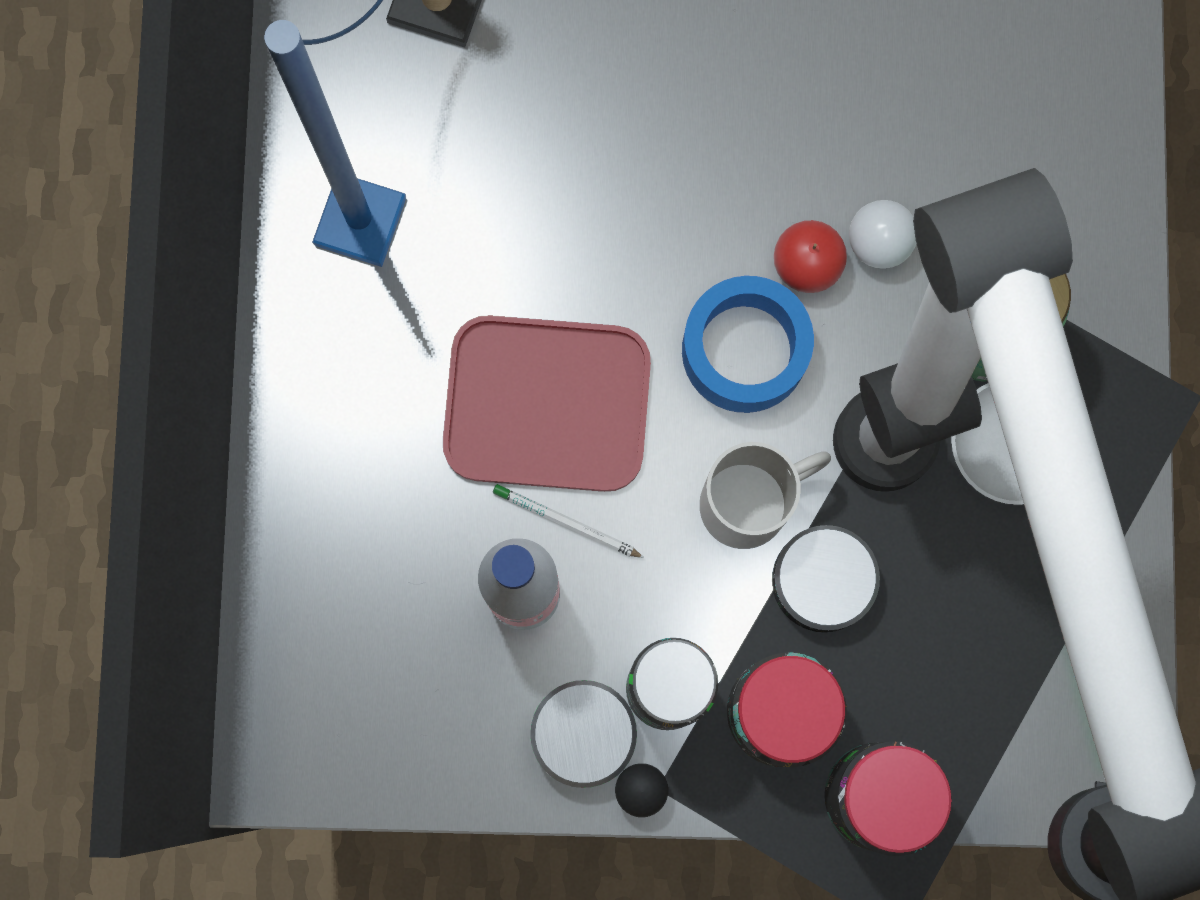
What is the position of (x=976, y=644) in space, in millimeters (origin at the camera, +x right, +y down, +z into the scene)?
(308, 159, 1627)

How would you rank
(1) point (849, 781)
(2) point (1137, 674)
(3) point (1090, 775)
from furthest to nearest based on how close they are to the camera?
1. (3) point (1090, 775)
2. (1) point (849, 781)
3. (2) point (1137, 674)

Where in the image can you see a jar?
[787,710]

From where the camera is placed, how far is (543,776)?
1.609 meters

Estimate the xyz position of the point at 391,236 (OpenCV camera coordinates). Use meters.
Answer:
(-0.175, -0.179, 1.670)

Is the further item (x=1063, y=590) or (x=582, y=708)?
(x=582, y=708)

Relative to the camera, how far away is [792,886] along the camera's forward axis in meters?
2.487

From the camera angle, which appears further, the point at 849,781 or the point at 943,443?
the point at 943,443

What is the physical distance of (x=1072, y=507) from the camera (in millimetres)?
1131

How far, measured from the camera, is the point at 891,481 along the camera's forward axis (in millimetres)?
1612

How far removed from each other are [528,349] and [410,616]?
242 millimetres

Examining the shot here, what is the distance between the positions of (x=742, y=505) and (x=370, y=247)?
377 millimetres

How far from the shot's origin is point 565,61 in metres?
1.703

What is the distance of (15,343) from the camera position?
258.9 cm

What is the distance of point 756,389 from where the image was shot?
161.0 centimetres

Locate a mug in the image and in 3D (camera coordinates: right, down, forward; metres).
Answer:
[753,493], at (0.127, 0.036, 1.641)

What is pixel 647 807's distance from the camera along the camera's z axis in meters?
1.568

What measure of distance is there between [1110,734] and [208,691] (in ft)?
2.457

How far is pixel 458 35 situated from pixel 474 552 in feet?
1.445
